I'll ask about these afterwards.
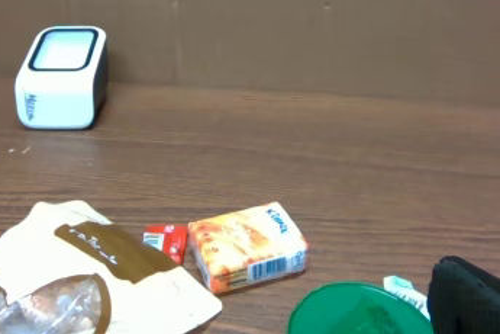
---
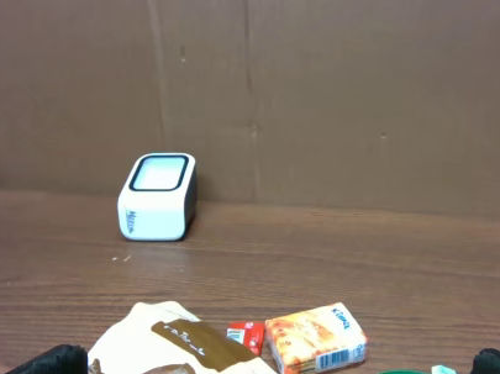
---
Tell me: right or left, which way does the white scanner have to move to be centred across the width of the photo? right
